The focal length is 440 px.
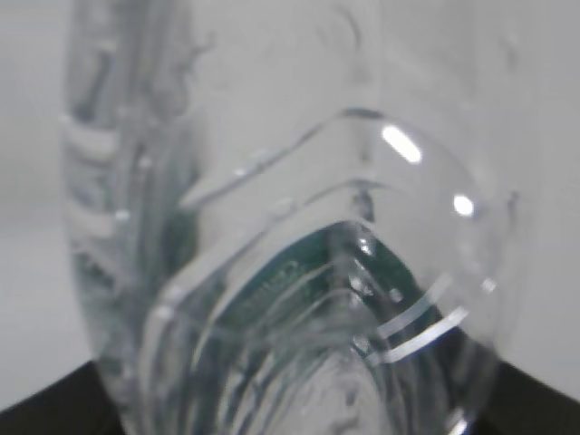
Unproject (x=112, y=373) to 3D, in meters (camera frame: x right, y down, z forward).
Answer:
(-0.031, 0.030, 0.079)

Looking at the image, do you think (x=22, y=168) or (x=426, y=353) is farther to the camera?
(x=22, y=168)

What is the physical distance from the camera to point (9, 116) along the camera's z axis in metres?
0.26

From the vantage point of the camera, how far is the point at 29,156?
280 mm

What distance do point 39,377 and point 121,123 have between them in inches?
8.03

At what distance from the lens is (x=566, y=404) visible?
0.215ft

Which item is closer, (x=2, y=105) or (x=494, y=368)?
(x=494, y=368)

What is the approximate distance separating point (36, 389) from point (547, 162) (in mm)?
433

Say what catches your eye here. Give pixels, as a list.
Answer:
- Nongfu Spring water bottle (299, 273)

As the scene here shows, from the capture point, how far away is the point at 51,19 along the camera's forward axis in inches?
10.47

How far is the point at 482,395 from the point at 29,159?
0.29 meters

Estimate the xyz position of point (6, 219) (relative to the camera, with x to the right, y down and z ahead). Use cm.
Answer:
(-17.8, 1.2, 28.1)

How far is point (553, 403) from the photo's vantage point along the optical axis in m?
0.07

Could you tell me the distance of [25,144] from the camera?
27.6 centimetres

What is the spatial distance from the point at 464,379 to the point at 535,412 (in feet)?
0.05

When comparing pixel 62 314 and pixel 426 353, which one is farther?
pixel 62 314

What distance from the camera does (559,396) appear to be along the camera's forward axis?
0.07 m

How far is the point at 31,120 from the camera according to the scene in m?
0.27
